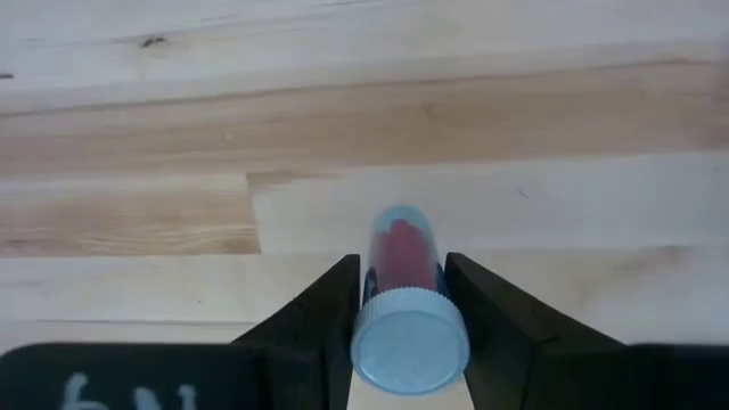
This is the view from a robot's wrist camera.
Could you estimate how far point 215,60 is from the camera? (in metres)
Approx. 0.159 metres.
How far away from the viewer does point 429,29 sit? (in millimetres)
Approx. 144 millimetres.
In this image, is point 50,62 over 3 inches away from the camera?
Yep.
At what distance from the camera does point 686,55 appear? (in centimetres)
Approx. 13.8 centimetres.
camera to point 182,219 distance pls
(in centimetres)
Approx. 19.2 centimetres.
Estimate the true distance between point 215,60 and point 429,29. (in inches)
Approx. 3.6 inches.
